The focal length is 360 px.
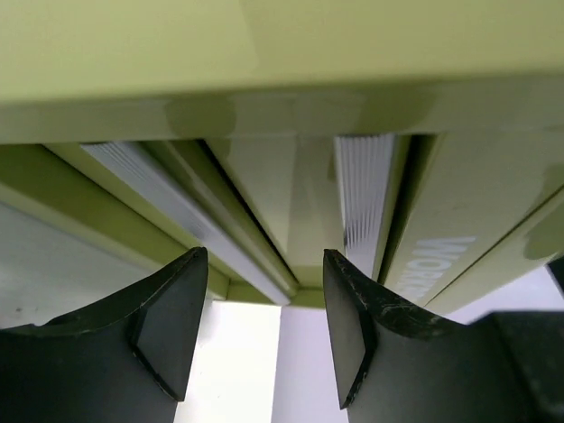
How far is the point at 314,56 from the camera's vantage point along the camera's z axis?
59mm

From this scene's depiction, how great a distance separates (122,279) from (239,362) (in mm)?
254

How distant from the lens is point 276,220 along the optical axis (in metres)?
0.155

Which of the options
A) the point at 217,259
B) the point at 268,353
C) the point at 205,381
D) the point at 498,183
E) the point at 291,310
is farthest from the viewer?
the point at 291,310

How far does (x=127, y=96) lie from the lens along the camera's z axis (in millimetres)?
66

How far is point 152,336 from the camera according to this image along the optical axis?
83 mm

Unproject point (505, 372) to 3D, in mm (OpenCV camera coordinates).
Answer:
(22, 16, 34)

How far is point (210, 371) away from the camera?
0.326m

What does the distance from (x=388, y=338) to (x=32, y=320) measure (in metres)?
0.150

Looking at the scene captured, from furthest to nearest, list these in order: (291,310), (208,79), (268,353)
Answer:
1. (291,310)
2. (268,353)
3. (208,79)

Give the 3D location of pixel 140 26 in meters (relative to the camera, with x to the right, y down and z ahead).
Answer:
(-0.027, -0.035, 0.067)

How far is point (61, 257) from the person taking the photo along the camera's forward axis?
0.159 meters

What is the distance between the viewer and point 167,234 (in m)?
0.212

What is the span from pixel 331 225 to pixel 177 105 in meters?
0.100

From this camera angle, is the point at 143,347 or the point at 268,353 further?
the point at 268,353

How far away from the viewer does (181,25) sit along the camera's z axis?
2.57 inches

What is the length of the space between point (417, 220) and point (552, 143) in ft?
0.140

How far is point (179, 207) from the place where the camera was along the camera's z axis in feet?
0.404

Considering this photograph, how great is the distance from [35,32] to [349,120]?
67 millimetres

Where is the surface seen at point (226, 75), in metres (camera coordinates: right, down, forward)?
(-0.010, -0.024, 0.062)

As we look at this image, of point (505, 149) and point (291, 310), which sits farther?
point (291, 310)

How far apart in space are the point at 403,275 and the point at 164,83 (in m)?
0.138

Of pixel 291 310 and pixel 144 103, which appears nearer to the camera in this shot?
pixel 144 103
